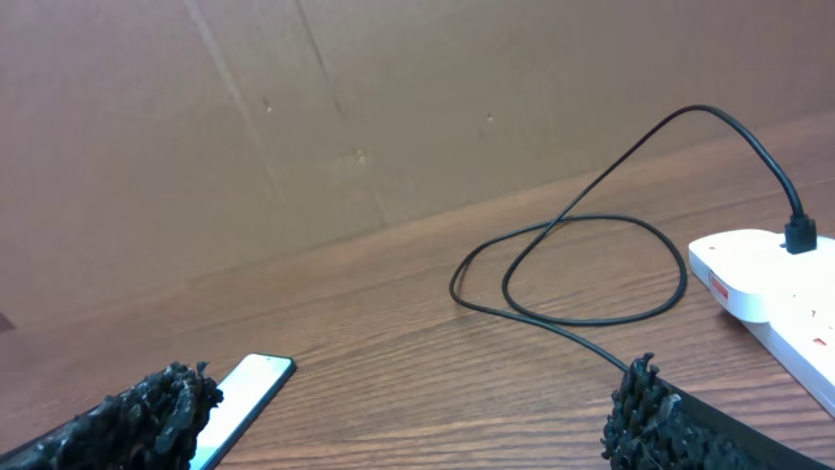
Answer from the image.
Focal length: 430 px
- If a hand at the photo's centre reaches for the white adapter at (770, 285), does it go right or left? Format: JSON
- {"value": "right"}
- If you kept only the pixel columns with index below width / 2, would the phone at (251, 385) still be visible? Format: JSON
- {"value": "yes"}
- Which side of the gripper, left or right, faces toward the phone at (251, 385) in the camera image? Format: JSON
- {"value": "left"}
- To get the phone at (251, 385) sharp after focusing on the white adapter at (770, 285), would the focus have to move farther out? Format: JSON
- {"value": "yes"}
- In a depth map where nearer surfaces are rendered brighter, which of the phone at (251, 385) or the white adapter at (770, 285) would appear brighter? Format: JSON
- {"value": "the white adapter"}
